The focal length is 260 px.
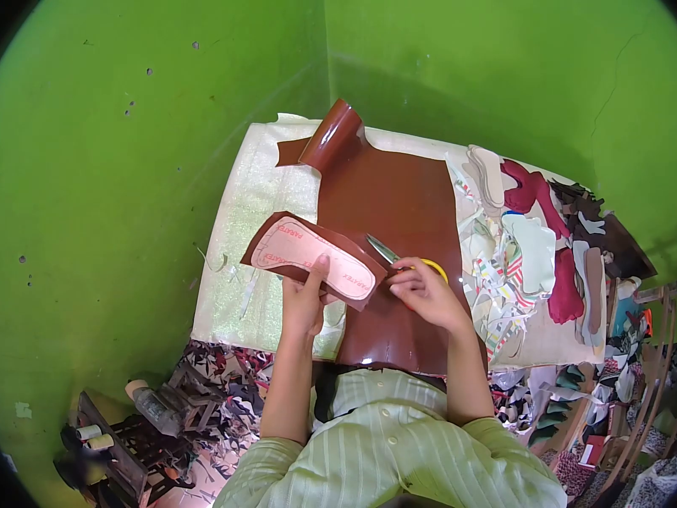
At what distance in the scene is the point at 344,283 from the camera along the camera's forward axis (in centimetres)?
35.7

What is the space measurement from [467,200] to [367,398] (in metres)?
0.524

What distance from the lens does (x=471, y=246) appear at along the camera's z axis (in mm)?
569

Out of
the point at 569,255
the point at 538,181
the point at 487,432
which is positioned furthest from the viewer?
the point at 538,181

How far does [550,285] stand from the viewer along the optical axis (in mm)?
479

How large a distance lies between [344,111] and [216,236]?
1.347 ft

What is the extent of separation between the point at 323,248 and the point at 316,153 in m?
0.262

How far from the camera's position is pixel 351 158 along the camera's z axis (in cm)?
60.4

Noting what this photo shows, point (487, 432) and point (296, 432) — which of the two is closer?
point (487, 432)

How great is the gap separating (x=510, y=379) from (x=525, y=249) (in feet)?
2.706

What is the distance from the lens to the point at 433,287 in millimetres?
352

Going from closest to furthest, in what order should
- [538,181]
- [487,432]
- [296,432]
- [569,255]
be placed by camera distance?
1. [487,432]
2. [296,432]
3. [569,255]
4. [538,181]

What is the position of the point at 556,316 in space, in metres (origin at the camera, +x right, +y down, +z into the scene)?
(0.573, 0.165, 0.494)

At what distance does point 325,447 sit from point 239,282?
1.394ft

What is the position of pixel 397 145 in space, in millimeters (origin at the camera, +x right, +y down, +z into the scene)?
(154, -288, 637)

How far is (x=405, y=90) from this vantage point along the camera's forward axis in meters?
0.942

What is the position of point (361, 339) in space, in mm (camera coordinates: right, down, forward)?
(45, 174, 511)

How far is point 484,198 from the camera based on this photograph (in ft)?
1.948

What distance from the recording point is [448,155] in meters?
0.633

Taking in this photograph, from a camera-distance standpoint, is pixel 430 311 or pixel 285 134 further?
pixel 285 134

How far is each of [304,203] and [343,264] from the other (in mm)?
311

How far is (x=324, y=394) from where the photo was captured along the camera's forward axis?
40.3 cm
